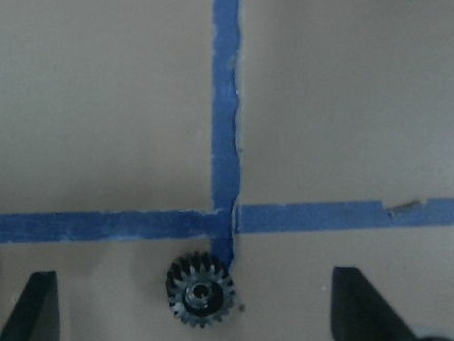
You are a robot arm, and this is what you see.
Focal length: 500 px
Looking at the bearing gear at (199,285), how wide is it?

0.024 m.

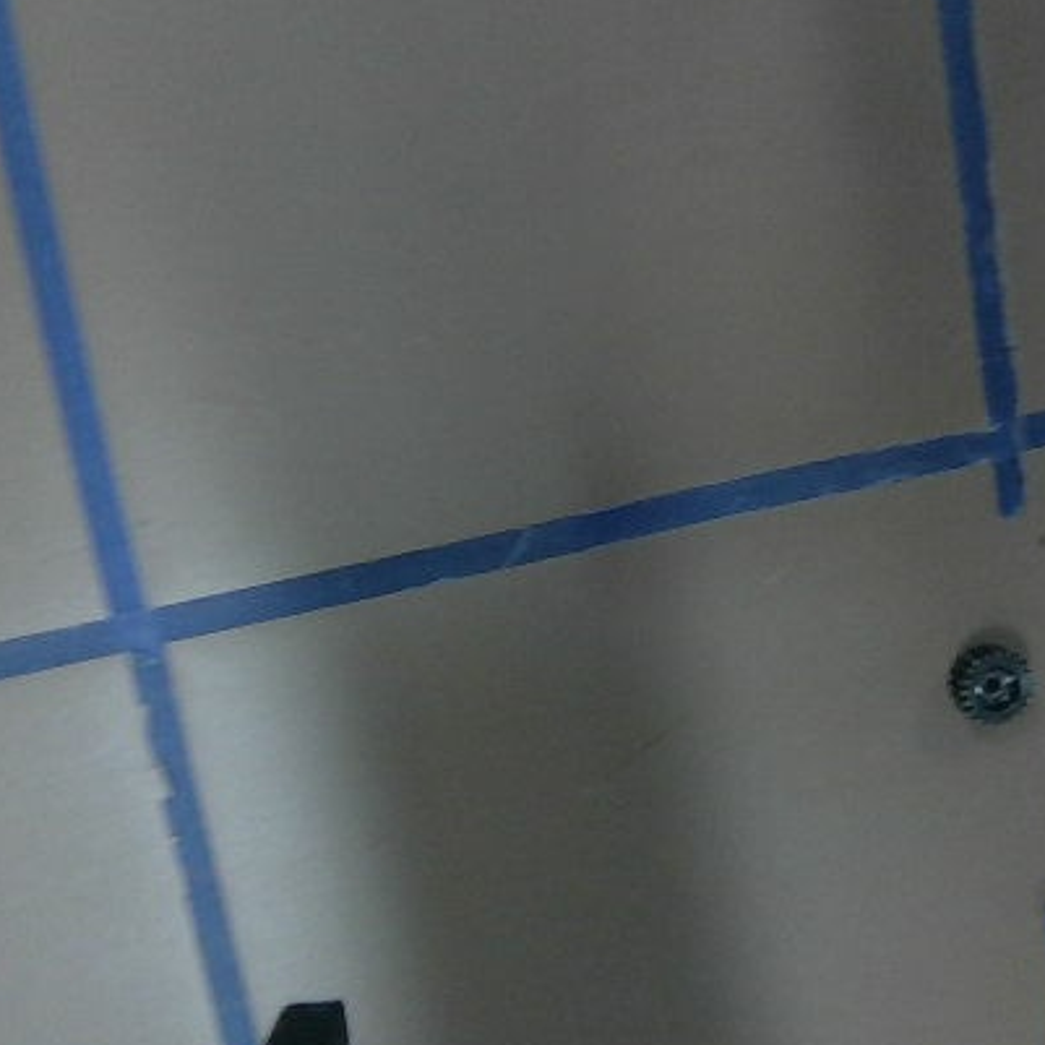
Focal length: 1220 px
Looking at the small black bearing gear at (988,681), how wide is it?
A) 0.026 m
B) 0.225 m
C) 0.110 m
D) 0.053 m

A

